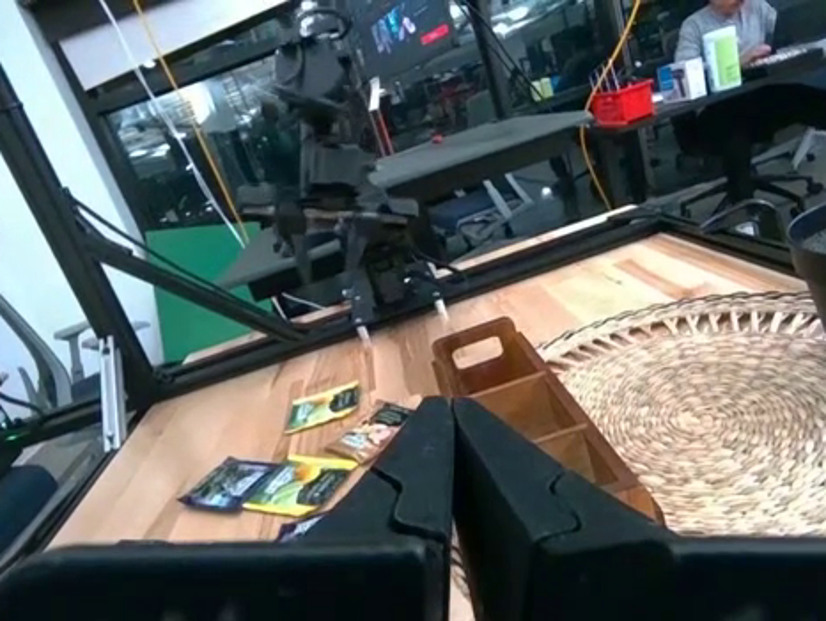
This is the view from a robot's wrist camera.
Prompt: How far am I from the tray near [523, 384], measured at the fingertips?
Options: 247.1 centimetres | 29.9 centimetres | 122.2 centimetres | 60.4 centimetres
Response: 29.9 centimetres

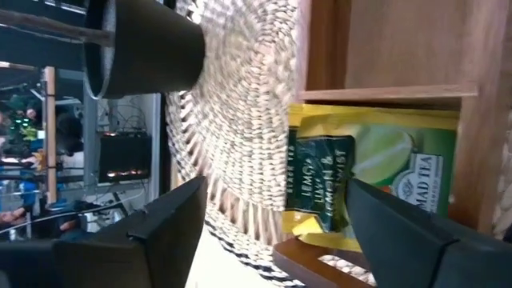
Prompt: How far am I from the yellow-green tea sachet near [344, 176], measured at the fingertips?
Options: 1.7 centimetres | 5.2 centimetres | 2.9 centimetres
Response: 2.9 centimetres

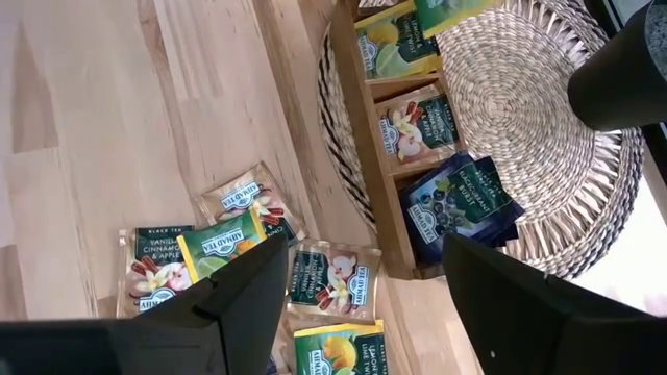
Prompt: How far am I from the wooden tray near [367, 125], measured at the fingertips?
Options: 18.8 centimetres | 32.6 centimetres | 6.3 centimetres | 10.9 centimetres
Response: 18.8 centimetres

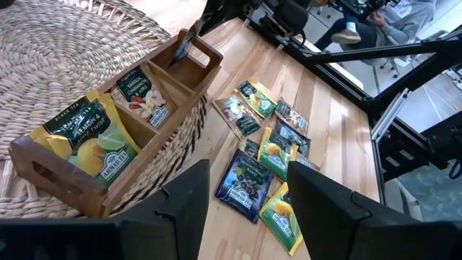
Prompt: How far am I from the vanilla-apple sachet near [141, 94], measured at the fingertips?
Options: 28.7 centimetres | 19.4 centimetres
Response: 19.4 centimetres

